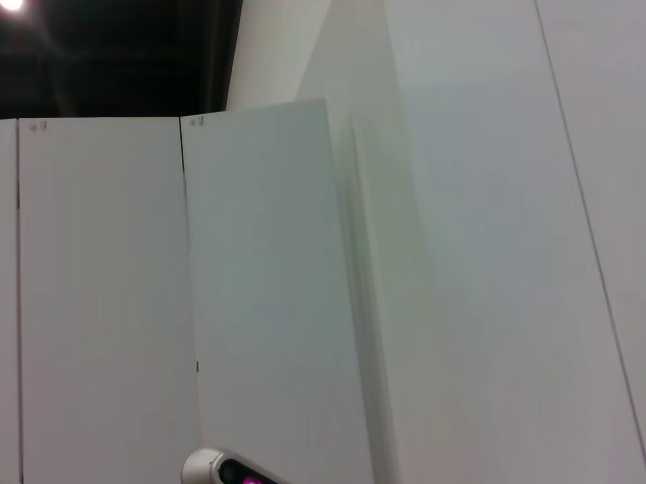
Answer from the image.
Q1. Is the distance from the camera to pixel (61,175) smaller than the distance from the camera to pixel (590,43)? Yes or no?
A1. No.

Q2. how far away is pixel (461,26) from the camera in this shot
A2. 85 cm.

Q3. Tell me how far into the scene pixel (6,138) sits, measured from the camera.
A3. 149 cm.

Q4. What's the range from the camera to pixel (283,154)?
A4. 150 cm.

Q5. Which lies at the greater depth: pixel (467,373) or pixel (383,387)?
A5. Pixel (383,387).

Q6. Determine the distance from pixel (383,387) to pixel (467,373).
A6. 39 cm.

